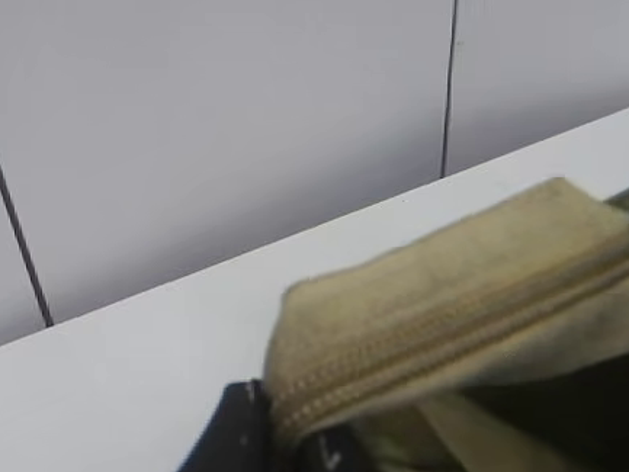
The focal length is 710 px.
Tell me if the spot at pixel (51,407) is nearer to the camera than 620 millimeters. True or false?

true

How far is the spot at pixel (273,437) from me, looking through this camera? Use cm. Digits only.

9.9

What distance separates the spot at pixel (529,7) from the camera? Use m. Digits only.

0.618

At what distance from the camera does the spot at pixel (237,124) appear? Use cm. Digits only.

52.0

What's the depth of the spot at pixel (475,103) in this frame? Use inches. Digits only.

25.5

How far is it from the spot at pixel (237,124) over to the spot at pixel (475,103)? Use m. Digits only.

0.239

